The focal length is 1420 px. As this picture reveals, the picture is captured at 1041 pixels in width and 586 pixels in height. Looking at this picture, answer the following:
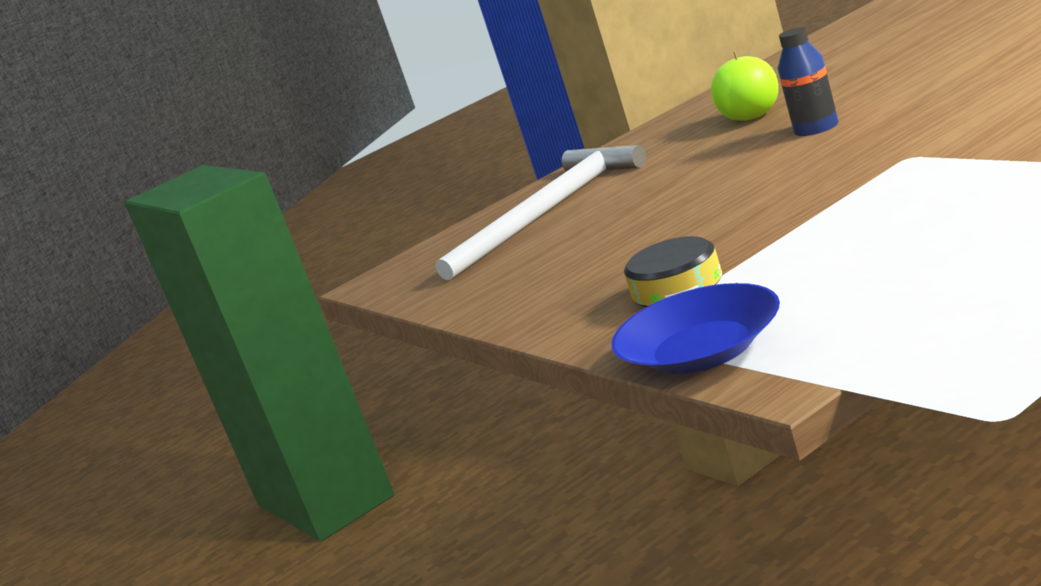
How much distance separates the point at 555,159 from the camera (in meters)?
3.964

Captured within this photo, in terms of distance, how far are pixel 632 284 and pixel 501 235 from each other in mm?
317

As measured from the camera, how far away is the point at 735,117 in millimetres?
1701

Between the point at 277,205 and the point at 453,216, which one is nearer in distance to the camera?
the point at 277,205

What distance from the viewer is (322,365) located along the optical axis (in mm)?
2911

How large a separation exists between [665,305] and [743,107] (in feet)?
1.744

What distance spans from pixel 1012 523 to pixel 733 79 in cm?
101.3

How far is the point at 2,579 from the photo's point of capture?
329.1cm

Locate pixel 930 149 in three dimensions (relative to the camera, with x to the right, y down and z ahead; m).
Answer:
(0.412, -0.145, 1.431)

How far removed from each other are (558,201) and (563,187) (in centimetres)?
1.9

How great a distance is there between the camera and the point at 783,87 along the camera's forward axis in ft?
5.214

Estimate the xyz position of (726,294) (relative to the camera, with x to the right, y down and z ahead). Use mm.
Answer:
(175, 1, 1211)

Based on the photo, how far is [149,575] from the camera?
3071mm

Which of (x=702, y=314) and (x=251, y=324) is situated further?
(x=251, y=324)

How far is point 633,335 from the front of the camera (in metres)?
1.199

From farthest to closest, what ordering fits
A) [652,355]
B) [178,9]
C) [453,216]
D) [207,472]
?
[178,9], [453,216], [207,472], [652,355]

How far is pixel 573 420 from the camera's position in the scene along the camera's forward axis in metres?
3.109
